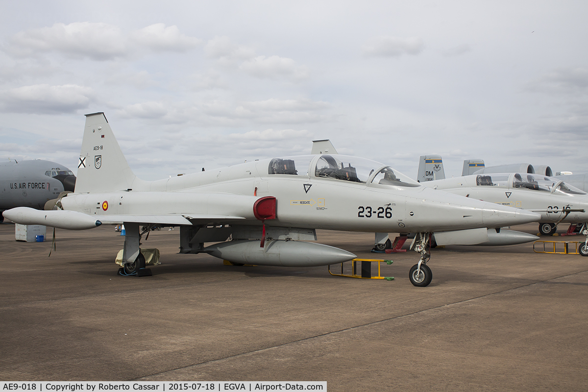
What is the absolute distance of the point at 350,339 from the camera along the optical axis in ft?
16.8

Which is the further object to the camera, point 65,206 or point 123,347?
point 65,206

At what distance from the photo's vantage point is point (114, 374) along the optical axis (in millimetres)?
4016

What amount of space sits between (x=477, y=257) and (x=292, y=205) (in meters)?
7.40

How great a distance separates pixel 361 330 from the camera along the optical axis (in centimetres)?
553

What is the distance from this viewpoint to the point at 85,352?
15.4 feet

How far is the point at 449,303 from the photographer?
7.12 metres

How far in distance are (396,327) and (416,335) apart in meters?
0.42

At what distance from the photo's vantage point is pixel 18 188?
3253cm

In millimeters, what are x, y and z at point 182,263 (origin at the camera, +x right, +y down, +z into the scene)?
(-3187, 1918, 13320)

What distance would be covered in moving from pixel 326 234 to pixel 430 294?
697 inches

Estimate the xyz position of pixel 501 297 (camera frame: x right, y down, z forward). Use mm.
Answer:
(3355, 1640, 7582)

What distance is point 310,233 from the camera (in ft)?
34.1

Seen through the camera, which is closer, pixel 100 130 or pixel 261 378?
pixel 261 378

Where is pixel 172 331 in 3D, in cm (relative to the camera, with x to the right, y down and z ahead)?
(-144, 161, 555)

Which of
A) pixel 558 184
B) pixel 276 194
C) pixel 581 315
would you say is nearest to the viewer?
pixel 581 315

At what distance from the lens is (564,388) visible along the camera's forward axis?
367cm

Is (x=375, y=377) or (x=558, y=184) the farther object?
(x=558, y=184)

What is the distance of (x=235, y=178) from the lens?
11.1m

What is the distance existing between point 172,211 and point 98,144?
418 centimetres

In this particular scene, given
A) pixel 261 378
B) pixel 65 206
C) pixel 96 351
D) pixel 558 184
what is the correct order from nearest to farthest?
pixel 261 378
pixel 96 351
pixel 65 206
pixel 558 184

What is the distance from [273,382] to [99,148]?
11409mm

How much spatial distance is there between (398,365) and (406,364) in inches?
3.8
